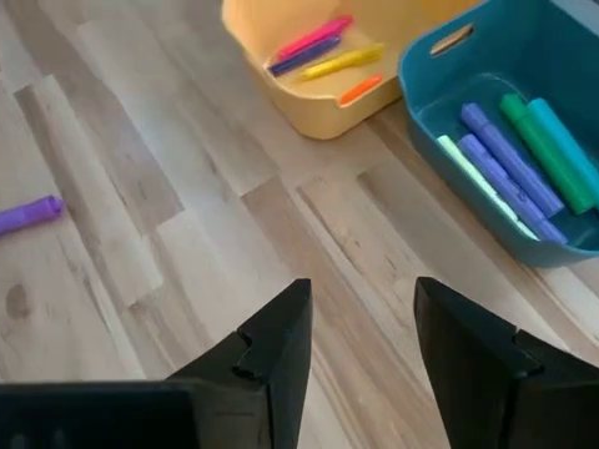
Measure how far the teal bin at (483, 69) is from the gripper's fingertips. 0.339 m
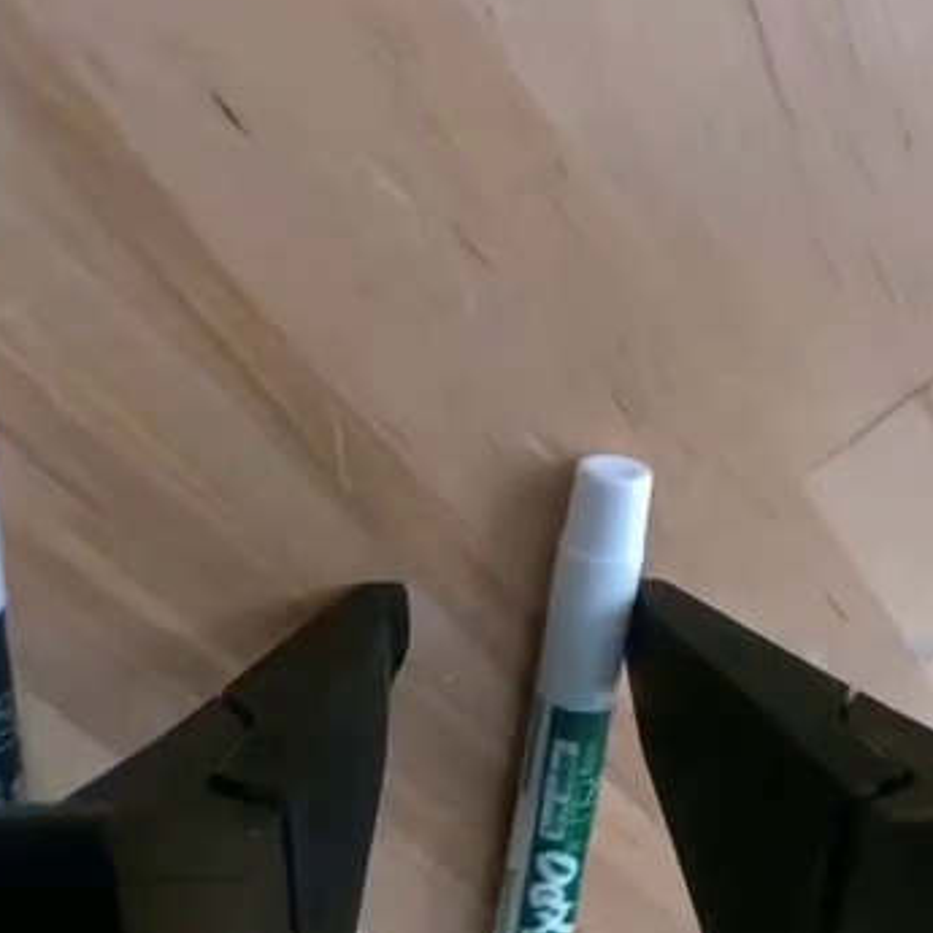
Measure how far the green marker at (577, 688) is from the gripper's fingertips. 0.017 m
